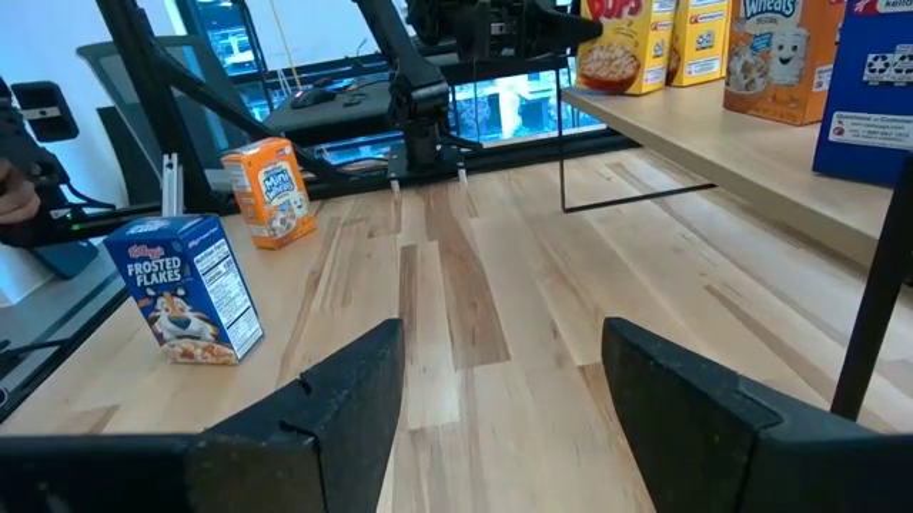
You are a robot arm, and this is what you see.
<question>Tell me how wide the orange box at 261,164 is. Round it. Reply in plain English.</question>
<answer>The physical width of the orange box at 261,164 comes out to 8 centimetres.</answer>
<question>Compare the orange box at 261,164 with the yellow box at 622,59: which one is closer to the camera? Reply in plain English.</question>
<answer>Checking the orange box at 261,164 against the yellow box at 622,59, the one with less depth is the yellow box.</answer>
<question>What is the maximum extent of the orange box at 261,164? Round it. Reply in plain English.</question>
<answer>The longest measurement of the orange box at 261,164 is around 13 centimetres.</answer>
